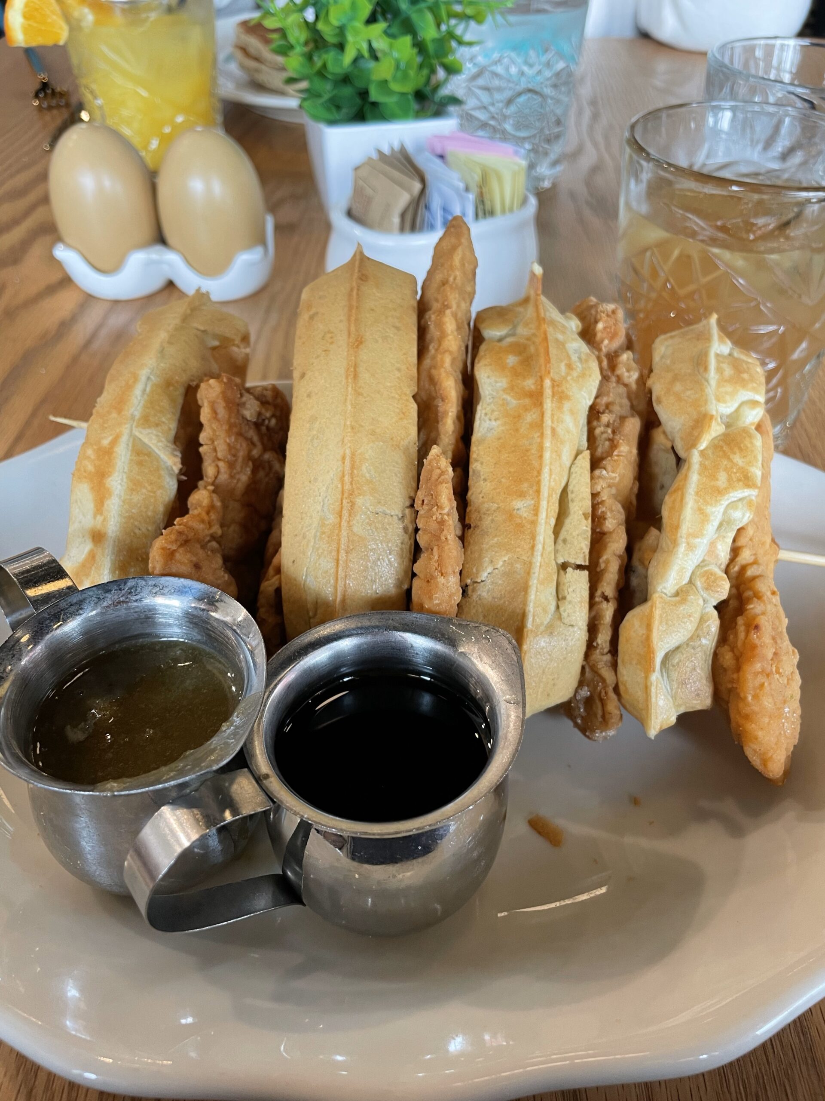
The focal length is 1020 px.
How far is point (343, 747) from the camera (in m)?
0.284
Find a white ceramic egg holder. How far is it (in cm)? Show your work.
Position in the image: (173, 271)
Opposite edges: (69, 275), (272, 264)
Apparent size = √((272 − 69)² + (275 − 264)²) = 203 px
True size ≈ 9.9 cm
Depth = focal length × true size ÷ apparent size = 1020 × 9.9 ÷ 203 = 49.7 cm
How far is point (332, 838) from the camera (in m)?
0.255
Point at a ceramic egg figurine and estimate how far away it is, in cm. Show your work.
Position in the image: (209, 201)
Opposite edges: (198, 127), (221, 273)
Apparent size = √((221 − 198)² + (273 − 127)²) = 148 px
True size ≈ 6.9 cm
Depth = focal length × true size ÷ apparent size = 1020 × 6.9 ÷ 148 = 47.6 cm
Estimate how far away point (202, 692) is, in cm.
27.9
